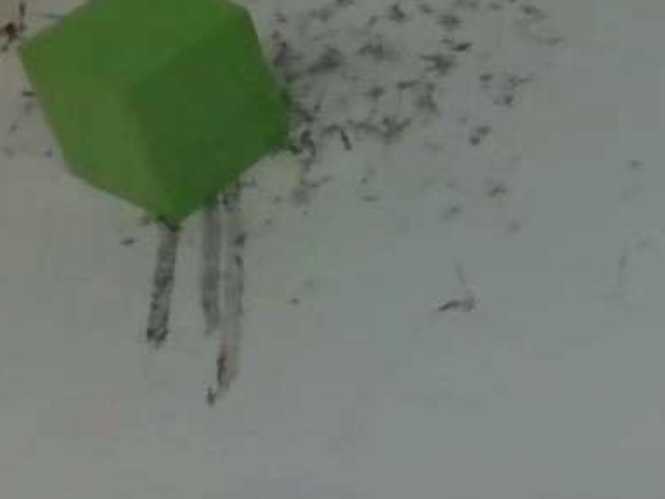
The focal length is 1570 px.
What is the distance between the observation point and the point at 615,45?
0.35 metres

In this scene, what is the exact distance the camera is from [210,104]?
334 millimetres

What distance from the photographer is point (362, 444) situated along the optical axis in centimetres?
28.2

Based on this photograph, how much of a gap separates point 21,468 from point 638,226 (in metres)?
0.12

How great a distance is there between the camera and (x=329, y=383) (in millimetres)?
295

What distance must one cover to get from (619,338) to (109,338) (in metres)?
0.10

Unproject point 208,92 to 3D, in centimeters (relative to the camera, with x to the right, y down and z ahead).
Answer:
(-2.4, -3.2, 33.2)

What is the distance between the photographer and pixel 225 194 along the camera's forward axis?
344mm

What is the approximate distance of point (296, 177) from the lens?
0.34 m

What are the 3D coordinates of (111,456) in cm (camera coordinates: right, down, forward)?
(-3.8, 3.7, 29.4)

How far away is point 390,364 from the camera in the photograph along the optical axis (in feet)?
0.97

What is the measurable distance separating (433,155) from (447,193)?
0.01 meters

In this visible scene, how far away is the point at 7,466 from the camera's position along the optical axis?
0.30 m

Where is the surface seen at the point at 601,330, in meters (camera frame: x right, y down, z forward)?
(0.049, 0.015, 0.288)

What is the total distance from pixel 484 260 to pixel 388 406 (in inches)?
1.56

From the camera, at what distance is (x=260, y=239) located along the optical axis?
0.33 metres

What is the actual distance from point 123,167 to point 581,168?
0.308 feet
